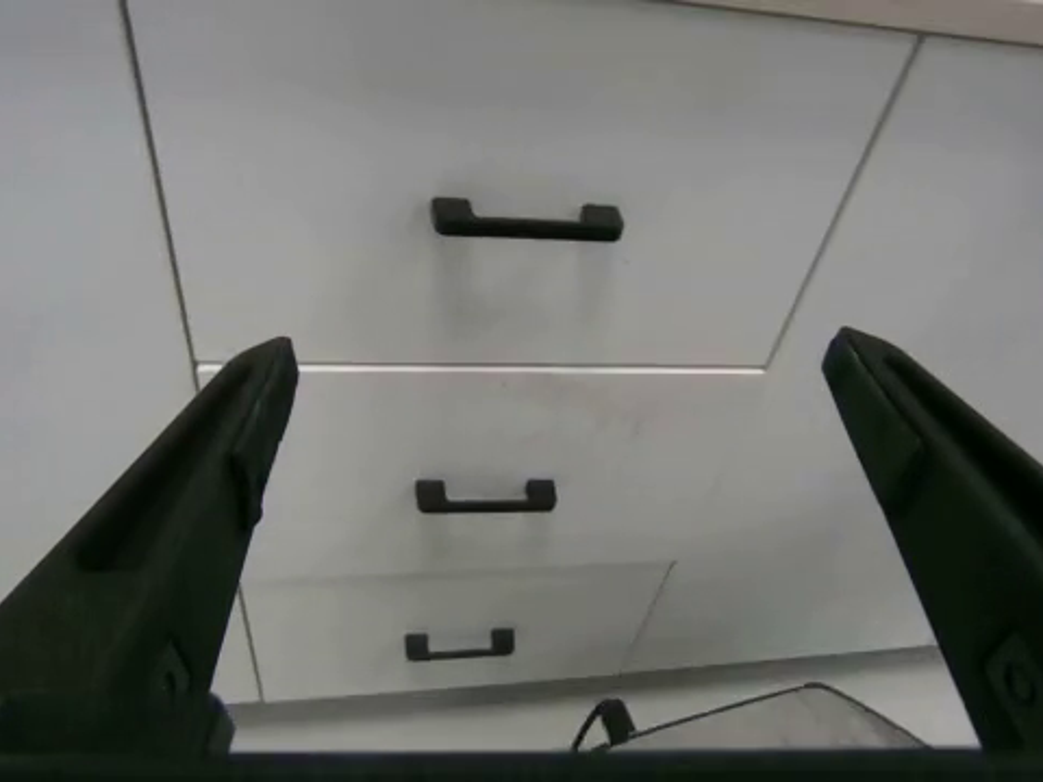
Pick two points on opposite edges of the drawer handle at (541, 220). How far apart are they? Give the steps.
True size: about 10.1 cm
Endpoints: (432, 216), (621, 224)
Size in the image = sqrt((621 - 432)^2 + (224 - 216)^2) = 189 px
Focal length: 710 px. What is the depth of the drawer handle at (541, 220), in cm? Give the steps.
Distance from the camera = focal length * true size / size in the image = 710 * 10.1 / 189 = 37.9 cm
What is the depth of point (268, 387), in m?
0.117
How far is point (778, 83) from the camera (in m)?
0.361
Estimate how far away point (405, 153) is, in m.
0.348
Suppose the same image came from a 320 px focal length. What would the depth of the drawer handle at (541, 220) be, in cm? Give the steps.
Distance from the camera = focal length * true size / size in the image = 320 * 10.1 / 189 = 17.1 cm
